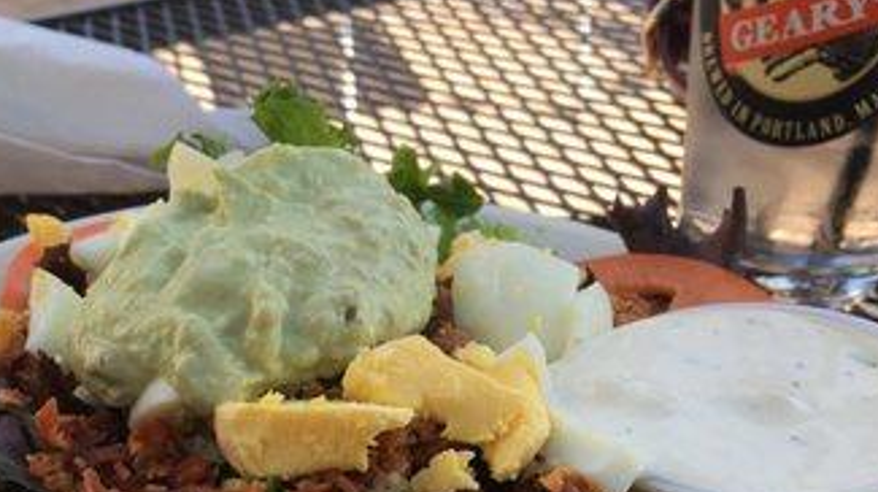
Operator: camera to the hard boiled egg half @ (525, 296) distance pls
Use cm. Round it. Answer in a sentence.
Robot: Seen from the camera, the hard boiled egg half @ (525, 296) lies at a depth of 49 cm.
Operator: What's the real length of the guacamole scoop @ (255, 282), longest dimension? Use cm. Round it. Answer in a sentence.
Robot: Taking its longest dimension, the guacamole scoop @ (255, 282) measures about 8 cm.
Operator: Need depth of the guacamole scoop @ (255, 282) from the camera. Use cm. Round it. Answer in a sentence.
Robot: The guacamole scoop @ (255, 282) has a depth from the camera of 45 cm.
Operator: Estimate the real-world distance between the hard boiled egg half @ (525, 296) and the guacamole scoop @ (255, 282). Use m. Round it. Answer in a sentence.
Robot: From the hard boiled egg half @ (525, 296) to the guacamole scoop @ (255, 282) it is 0.07 m.
